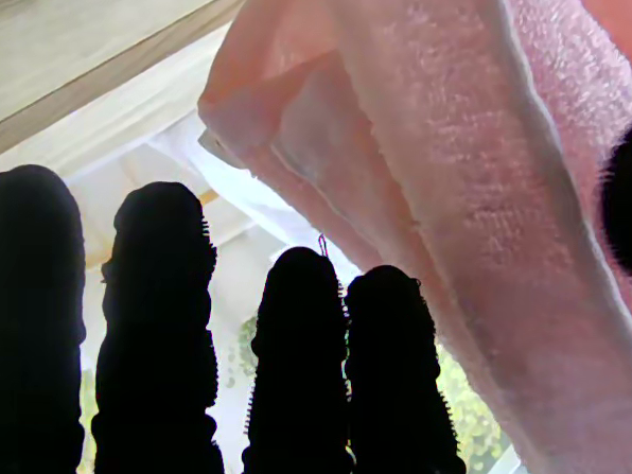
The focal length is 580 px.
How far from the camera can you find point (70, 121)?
0.31 metres

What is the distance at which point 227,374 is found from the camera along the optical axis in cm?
50.9

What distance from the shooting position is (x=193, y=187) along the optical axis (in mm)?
524

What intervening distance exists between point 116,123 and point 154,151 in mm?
169

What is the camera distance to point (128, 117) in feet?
1.16

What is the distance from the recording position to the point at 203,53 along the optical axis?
0.33m

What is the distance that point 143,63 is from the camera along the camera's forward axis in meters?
0.30

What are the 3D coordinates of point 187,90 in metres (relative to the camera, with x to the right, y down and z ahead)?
(-0.084, -0.095, 0.369)

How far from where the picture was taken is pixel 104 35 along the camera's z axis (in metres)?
0.27

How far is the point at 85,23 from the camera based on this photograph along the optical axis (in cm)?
25.5

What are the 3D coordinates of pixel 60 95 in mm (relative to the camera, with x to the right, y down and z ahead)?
(-134, -74, 296)

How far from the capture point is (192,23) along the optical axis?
306 mm

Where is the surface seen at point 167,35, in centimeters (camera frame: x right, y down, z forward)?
(-8.0, -10.9, 30.4)
